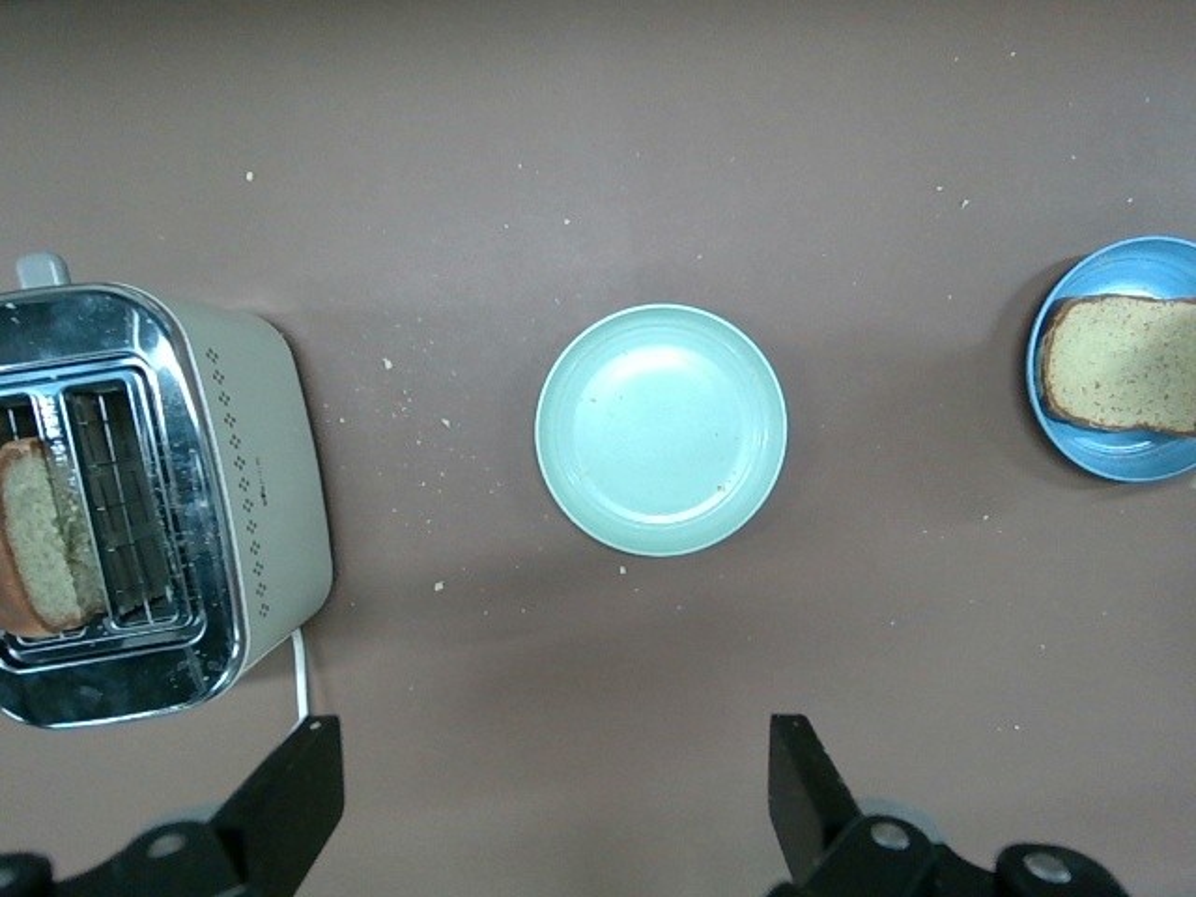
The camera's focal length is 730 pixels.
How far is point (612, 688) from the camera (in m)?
0.611
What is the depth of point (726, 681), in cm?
61.5
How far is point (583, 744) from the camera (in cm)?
61.4
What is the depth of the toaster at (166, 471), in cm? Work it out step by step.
Actual size ~ 23.5 cm
Opposite edges: (166, 301), (166, 712)
Size in the image = 712 - 301 = 411 px
Depth = focal length * actual size / size in the image = 730 * 23.5 / 411 = 41.7 cm
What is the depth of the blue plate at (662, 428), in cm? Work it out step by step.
Actual size ~ 19.9 cm
Opposite edges: (661, 305), (661, 555)
Size in the image = 555 - 305 = 250 px
Depth = focal length * actual size / size in the image = 730 * 19.9 / 250 = 58.1 cm
